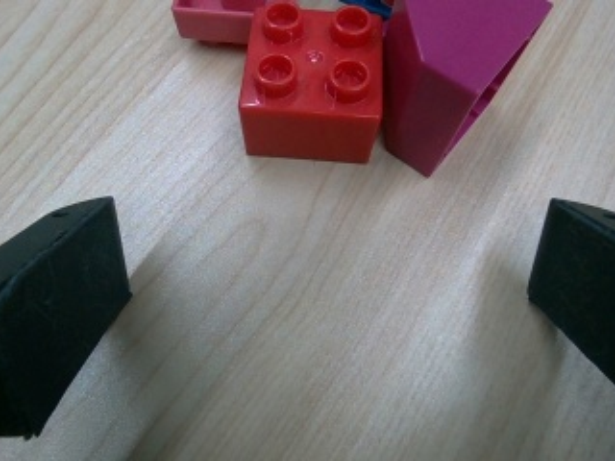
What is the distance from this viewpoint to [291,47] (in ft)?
0.322

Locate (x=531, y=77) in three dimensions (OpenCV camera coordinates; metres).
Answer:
(0.065, -0.044, 0.121)

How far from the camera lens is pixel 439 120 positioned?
3.57 inches

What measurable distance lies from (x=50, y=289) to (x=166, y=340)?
36 mm

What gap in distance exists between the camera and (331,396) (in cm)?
8.9

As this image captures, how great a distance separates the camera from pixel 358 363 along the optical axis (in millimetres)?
92

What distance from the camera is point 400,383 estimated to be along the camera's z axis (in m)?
0.090

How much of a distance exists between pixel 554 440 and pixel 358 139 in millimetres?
78

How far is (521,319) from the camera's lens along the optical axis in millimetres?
96

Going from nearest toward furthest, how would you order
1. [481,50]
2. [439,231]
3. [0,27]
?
[481,50]
[439,231]
[0,27]

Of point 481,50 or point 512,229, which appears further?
point 512,229

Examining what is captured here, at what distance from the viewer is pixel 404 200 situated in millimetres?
106

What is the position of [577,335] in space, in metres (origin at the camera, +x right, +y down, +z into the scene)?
(0.050, 0.019, 0.077)

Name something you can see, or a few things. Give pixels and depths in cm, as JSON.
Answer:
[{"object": "magenta brick", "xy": [454, 79], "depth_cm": 8.1}, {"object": "red four-stud brick", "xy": [312, 87], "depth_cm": 9.4}]

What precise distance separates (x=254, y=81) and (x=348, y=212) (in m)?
0.038

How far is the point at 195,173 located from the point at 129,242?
2.4 cm

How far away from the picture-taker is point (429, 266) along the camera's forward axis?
100mm

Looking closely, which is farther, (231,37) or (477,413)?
(231,37)
